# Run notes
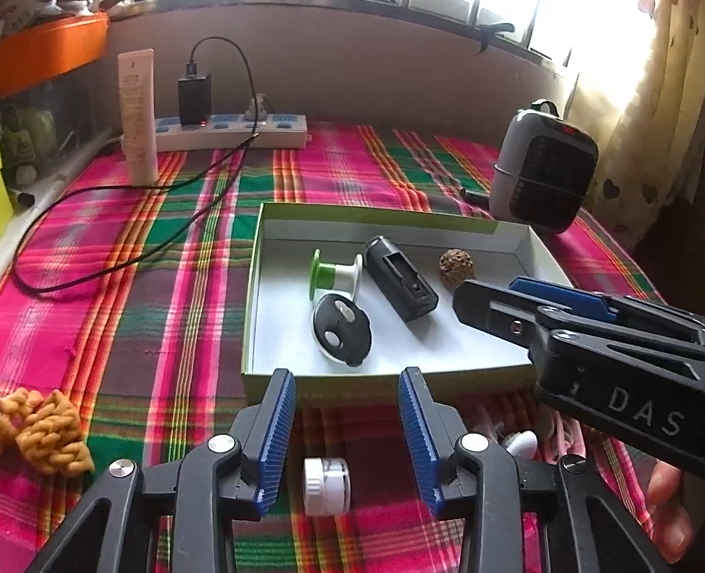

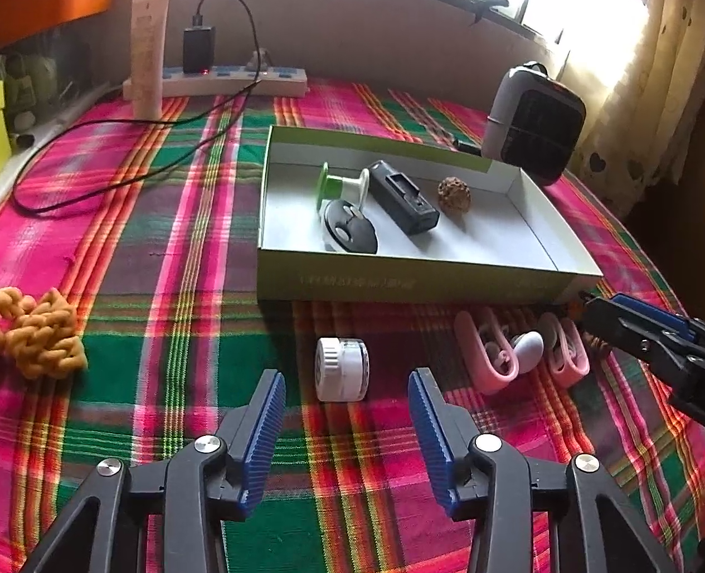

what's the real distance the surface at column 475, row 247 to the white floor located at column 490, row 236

28 mm

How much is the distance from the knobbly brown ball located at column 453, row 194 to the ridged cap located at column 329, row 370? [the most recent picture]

180 mm

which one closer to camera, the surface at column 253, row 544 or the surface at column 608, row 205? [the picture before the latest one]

the surface at column 253, row 544

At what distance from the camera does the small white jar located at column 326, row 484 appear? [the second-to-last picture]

125 mm

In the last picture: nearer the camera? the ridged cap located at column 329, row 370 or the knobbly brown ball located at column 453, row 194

the ridged cap

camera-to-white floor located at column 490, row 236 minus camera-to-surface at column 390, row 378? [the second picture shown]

101 mm

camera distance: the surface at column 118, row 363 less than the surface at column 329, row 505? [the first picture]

nope

